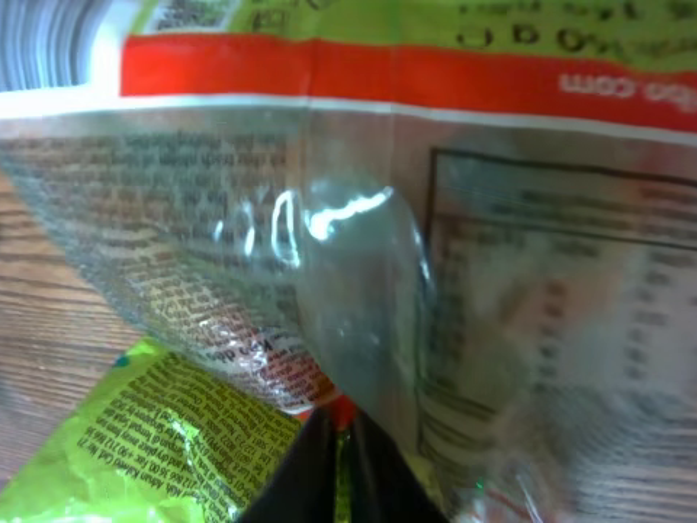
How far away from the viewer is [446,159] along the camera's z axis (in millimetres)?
84

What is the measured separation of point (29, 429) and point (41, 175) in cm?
14.4

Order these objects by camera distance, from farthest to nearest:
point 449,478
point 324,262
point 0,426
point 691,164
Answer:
point 0,426 > point 449,478 > point 324,262 > point 691,164

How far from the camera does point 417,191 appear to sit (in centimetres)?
8.8

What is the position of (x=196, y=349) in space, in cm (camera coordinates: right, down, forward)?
(-3.5, 2.0, 10.8)

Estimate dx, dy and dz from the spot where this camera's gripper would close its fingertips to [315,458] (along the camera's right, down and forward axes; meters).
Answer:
(-0.003, -0.004, -0.023)

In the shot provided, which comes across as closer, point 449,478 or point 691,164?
point 691,164

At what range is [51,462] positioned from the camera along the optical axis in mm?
92

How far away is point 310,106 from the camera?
0.087 metres

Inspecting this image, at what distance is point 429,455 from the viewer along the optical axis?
11.6cm

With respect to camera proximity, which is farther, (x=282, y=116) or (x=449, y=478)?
(x=449, y=478)

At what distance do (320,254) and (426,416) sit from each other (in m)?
0.046

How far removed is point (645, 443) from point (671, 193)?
6.2cm

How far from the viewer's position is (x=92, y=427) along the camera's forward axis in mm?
95

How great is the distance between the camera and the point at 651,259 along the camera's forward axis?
8.5 centimetres

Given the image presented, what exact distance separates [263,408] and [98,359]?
89 mm

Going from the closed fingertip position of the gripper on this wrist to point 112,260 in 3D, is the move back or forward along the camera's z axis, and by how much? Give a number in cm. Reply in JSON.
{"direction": "forward", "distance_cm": 2.6}

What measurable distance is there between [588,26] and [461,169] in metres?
0.029

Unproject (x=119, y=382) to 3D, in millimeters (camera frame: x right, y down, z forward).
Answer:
(-51, 27, 103)

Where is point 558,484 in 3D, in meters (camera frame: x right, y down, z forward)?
(0.053, 0.057, 0.120)

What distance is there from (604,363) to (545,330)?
0.015 m

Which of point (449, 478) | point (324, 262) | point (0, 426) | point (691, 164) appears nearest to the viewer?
point (691, 164)

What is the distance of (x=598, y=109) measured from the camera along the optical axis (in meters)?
0.076

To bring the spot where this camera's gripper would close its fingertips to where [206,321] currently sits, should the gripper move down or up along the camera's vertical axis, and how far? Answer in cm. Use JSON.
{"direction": "up", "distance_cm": 2.1}

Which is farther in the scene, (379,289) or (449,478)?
(449,478)

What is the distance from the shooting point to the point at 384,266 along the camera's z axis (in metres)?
0.096

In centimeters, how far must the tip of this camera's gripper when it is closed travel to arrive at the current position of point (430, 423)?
2.7
